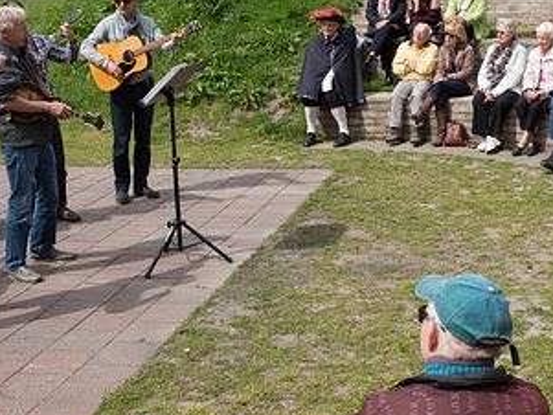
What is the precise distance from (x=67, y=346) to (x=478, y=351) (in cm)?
359

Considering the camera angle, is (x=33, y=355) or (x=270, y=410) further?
(x=33, y=355)

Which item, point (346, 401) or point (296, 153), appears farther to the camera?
point (296, 153)

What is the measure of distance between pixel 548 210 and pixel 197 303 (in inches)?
127

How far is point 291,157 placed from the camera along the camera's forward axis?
10544 mm

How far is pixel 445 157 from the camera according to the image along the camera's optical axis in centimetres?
1024

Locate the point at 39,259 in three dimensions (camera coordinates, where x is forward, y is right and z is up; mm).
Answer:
(7470, -1649, -365)

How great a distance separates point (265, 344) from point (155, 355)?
593 millimetres

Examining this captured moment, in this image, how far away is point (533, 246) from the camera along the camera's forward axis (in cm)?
711

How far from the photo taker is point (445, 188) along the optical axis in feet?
29.2

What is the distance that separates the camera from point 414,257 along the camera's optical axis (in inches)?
276

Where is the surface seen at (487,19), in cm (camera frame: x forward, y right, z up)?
(1231, 263, 235)

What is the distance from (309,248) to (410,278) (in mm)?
1005

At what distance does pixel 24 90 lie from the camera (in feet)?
23.2

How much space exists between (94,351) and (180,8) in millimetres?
8641

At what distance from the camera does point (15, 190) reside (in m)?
7.13

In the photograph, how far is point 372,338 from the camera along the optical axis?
5.64 m

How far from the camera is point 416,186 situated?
9.00 m

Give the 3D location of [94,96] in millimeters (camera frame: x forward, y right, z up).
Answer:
(12891, -2213, 1381)

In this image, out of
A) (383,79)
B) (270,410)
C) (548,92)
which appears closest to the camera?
(270,410)

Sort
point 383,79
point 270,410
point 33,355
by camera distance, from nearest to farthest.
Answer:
1. point 270,410
2. point 33,355
3. point 383,79

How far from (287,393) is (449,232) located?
2.89m

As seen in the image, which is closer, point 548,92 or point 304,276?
point 304,276
